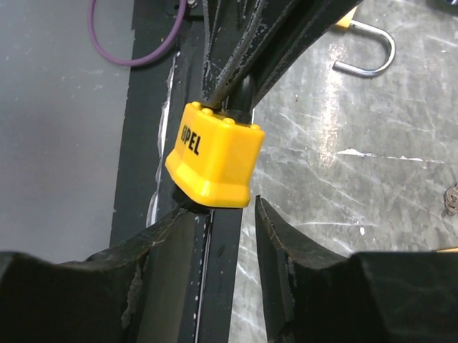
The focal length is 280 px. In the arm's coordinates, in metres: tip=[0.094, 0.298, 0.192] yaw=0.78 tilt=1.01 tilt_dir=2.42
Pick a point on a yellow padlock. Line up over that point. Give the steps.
Yellow padlock: at (210, 162)
Going straight down, the gripper lands at: (224, 204)
Gap right in the image: about 0.002 m
Gap up in the image: about 0.016 m
Image right, in the arm's axes = (cos(yaw), sin(yaw)) = (cos(0.78), sin(0.78)) = (0.711, 0.703)
Image up, in the arm's axes = (-sin(yaw), cos(yaw)) = (-0.703, 0.711)
Move = gap right * image right + gap up * image up = 0.002 * (0.711, 0.703) + 0.016 * (-0.703, 0.711) = (-0.010, 0.013) m
Target = tip + move = (0.094, 0.298) + (-0.010, 0.013) = (0.084, 0.311) m
Length of the move = sqrt((-0.010)^2 + 0.013^2) = 0.016 m
Lined up before the move (within 0.02 m)? 0.016 < 0.02, so yes
